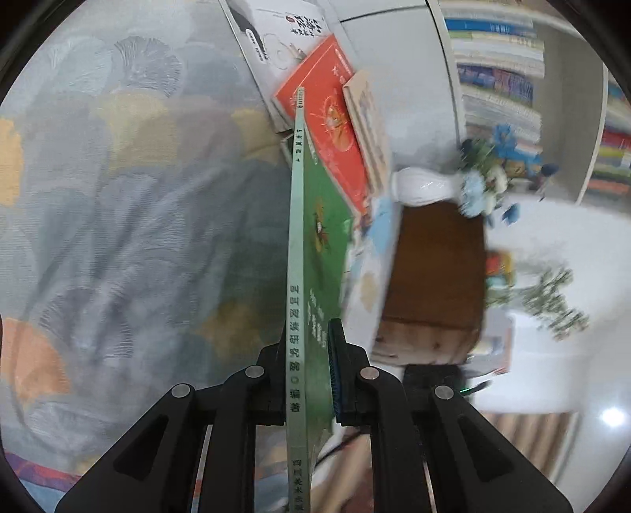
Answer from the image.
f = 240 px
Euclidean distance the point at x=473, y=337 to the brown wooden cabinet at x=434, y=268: 7.4 inches
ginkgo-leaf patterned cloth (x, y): x=138, y=221
